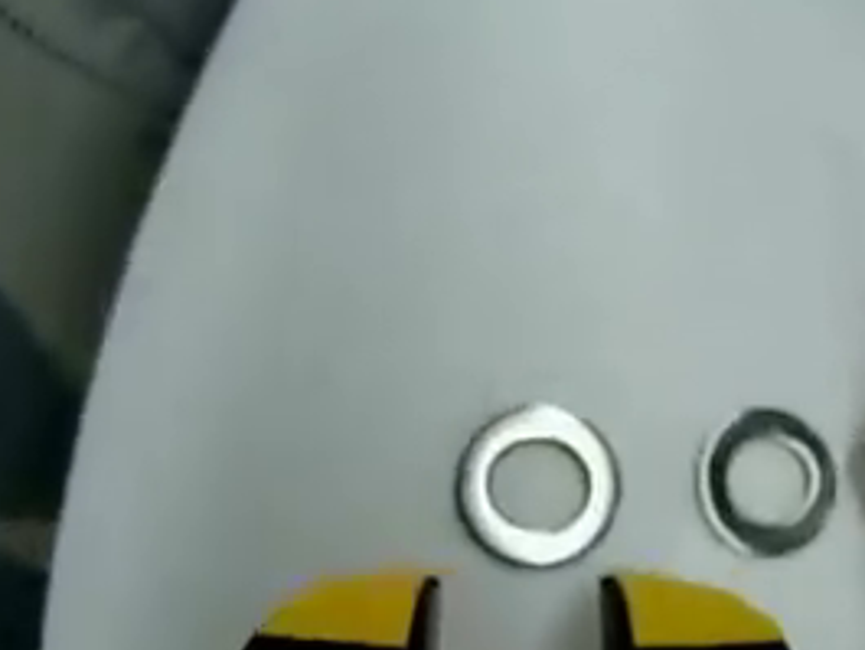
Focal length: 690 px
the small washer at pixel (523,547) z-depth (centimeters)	14
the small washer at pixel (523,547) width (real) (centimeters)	3
